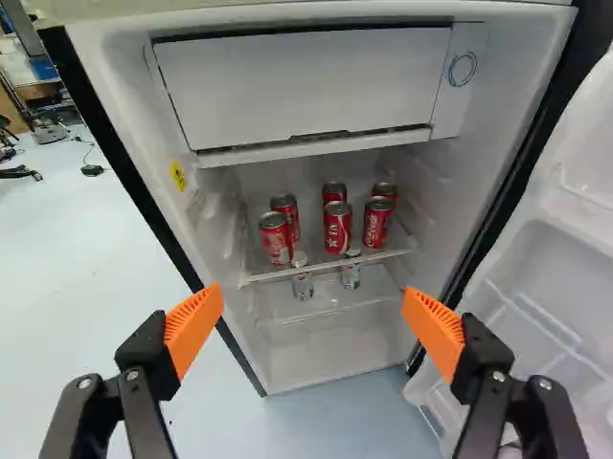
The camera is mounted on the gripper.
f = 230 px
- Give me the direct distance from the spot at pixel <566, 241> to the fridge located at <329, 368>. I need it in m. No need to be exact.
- approximately 0.61 metres
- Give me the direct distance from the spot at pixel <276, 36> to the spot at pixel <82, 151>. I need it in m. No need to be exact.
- approximately 3.65 metres
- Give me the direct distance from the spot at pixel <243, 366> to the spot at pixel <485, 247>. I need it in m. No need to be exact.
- approximately 0.53 metres
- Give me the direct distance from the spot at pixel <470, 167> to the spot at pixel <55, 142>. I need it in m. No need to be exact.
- approximately 4.80 metres
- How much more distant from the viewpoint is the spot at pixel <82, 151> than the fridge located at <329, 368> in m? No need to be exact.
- approximately 1.93 metres
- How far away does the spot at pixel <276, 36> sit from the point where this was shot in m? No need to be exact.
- approximately 0.23 metres
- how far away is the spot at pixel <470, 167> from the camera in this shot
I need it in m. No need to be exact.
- approximately 0.34 metres
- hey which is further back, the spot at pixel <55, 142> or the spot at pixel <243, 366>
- the spot at pixel <55, 142>
